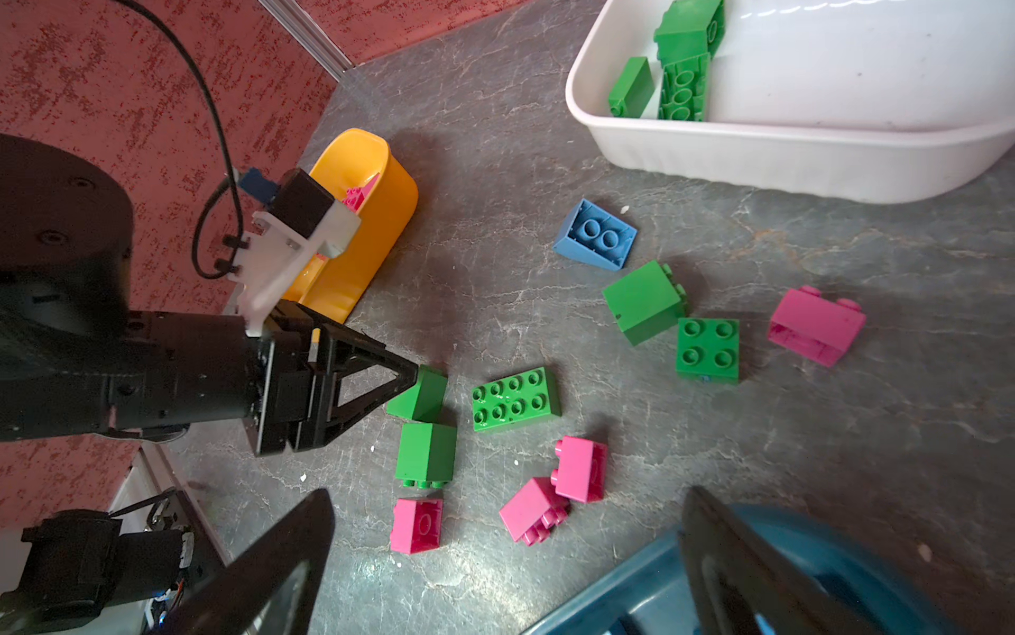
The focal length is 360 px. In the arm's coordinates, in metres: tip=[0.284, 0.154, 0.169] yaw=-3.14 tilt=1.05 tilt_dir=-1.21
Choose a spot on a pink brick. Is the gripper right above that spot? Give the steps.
Pink brick: pixel (815, 327)
Spot straight below the gripper: (632, 506)
Gap right in the picture ~ 0.107 m
Gap up in the picture ~ 0.073 m
Picture right, in the arm's axes = (cos(yaw), sin(yaw)) = (cos(-3.14), sin(-3.14)) = (-1.000, -0.002)
Picture up, in the arm's axes = (-sin(yaw), cos(yaw)) = (0.002, -1.000)
Move = gap right * picture right + gap up * picture up = 0.107 * (-1.000, -0.002) + 0.073 * (0.002, -1.000) = (-0.107, -0.073) m
Goal = tip + move = (0.284, 0.154) + (-0.107, -0.073) = (0.177, 0.081) m
Distance to move = sqrt((-0.107)**2 + (-0.073)**2) = 0.130 m
Lined up (within 0.02 m)? 0.130 >= 0.02, so no
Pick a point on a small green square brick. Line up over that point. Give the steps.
Small green square brick: pixel (646, 302)
Spot straight below the gripper: (632, 506)
Gap right in the picture ~ 0.034 m
Gap up in the picture ~ 0.105 m
Picture right, in the arm's axes = (cos(yaw), sin(yaw)) = (cos(-3.14), sin(-3.14)) = (-1.000, -0.002)
Picture up, in the arm's axes = (-sin(yaw), cos(yaw)) = (0.002, -1.000)
Move = gap right * picture right + gap up * picture up = 0.034 * (-1.000, -0.002) + 0.105 * (0.002, -1.000) = (-0.034, -0.105) m
Goal = tip + move = (0.284, 0.154) + (-0.034, -0.105) = (0.250, 0.049) m
Distance to move = sqrt((-0.034)**2 + (-0.105)**2) = 0.110 m
Lined up already (within 0.02 m)? 0.110 >= 0.02, so no
